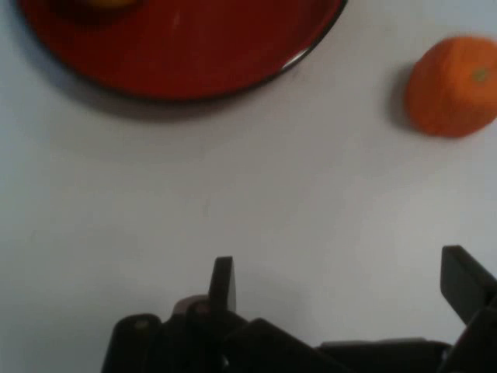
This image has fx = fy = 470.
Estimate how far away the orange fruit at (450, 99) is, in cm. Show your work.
True size ~ 6.6 cm
Endpoints: (450, 37), (450, 137)
Apparent size = 137 - 37 = 100 px
Depth = focal length * true size / apparent size = 470 * 6.6 / 100 = 31.0 cm
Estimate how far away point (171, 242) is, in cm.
31.0
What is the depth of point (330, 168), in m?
0.321
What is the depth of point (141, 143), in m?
0.320
